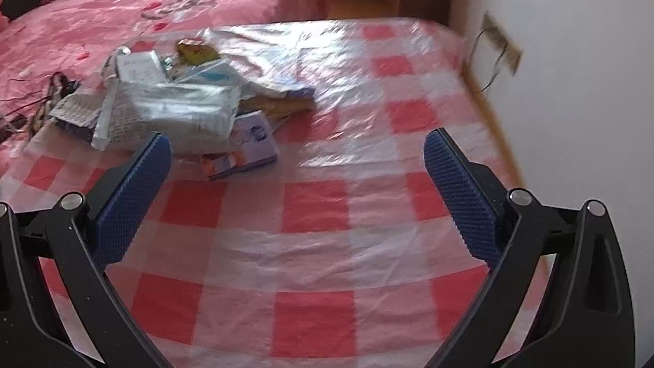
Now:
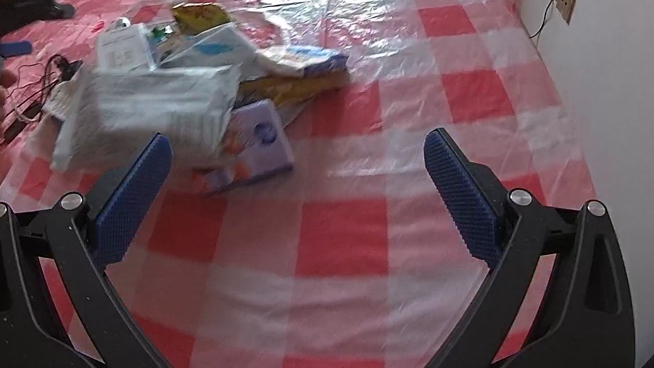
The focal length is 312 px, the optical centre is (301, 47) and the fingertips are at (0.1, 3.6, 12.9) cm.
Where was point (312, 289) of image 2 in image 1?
[295, 241]
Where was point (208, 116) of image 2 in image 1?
[221, 117]
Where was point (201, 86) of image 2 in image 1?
[213, 97]
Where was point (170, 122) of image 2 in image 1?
[194, 118]
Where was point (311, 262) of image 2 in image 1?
[293, 222]
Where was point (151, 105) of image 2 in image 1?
[177, 106]
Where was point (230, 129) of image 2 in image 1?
[234, 129]
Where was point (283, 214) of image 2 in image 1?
[270, 192]
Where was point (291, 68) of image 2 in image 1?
[276, 91]
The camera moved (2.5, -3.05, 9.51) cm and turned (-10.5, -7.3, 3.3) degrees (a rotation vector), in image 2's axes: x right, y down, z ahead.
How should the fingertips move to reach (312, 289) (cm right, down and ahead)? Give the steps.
In image 1: (295, 241)
Lens distortion: too large to triangulate
Depth by eye ≈ 14.3 cm
Right of the camera ≈ 0.7 cm
Down from the camera ≈ 14.2 cm
Offset = (right, down, depth) - fingertips = (0.7, 14.2, 14.3) - (0.1, 3.6, 12.9) = (0.6, 10.6, 1.4) cm
Would the fingertips close on that exact spot? no
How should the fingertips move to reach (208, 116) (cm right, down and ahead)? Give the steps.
In image 1: (221, 117)
Lens distortion: small
With the camera's turn undone = (221, 117) rotated by (10.5, 7.3, -3.3) degrees = (266, 61)
Parallax in x = 266 - 208 = 58 px
Pixels from centre = 266 - 301 = -35 px
Depth = (focal length * move right - pixels from centre * move ahead) / parallax = (312 * 2.5 - (-35) * 9.51) / 58 = (780 - (-332.85)) / 58 = 1112.85 / 58 = 19.2 cm
Right of the camera ≈ -5.9 cm
Down from the camera ≈ 4.5 cm
Offset = (right, down, depth) - fingertips = (-5.9, 4.5, 19.2) - (0.1, 3.6, 12.9) = (-6.0, 0.9, 6.3) cm
Would the fingertips close on that exact spot? no
